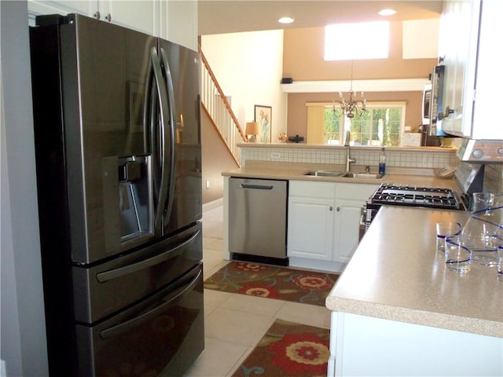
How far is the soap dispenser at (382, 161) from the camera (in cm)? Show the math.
Opposite edges: (382, 147), (382, 176)
Physical size ≈ 28.3 cm
Size in pixels = 176 − 147 = 29 px
Focal length ≈ 420 px
Depth = focal length × physical size / size in pixels = 420 × 28.3 / 29 = 409.9 cm
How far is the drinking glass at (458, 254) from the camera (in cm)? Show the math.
Opposite edges: (458, 236), (458, 271)
Physical size ≈ 12.4 cm
Size in pixels = 271 − 236 = 35 px
Depth = focal length × physical size / size in pixels = 420 × 12.4 / 35 = 148.8 cm
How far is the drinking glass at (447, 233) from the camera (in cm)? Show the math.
Opposite edges: (443, 221), (443, 251)
Physical size ≈ 12.3 cm
Size in pixels = 251 − 221 = 30 px
Depth = focal length × physical size / size in pixels = 420 × 12.3 / 30 = 172.2 cm
